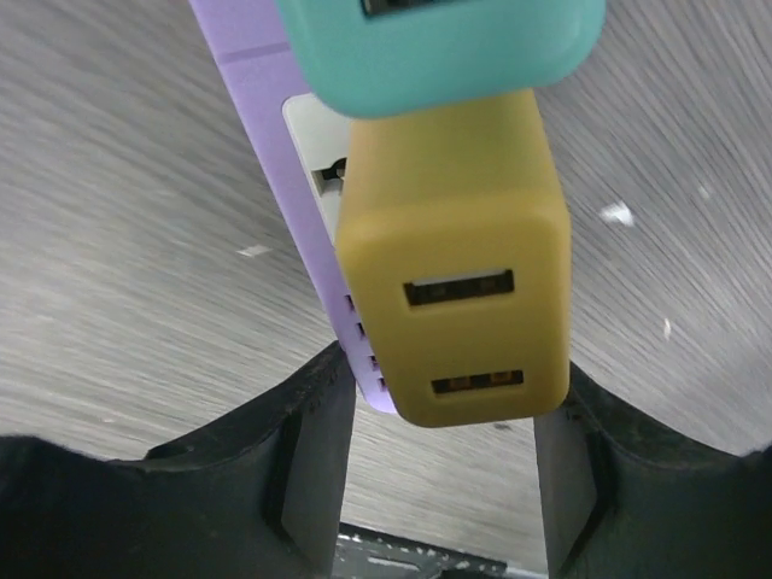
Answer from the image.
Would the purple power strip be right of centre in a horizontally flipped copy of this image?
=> Yes.
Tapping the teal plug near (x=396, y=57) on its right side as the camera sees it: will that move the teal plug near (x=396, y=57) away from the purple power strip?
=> No.
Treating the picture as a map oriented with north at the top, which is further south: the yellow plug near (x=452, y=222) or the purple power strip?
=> The yellow plug.
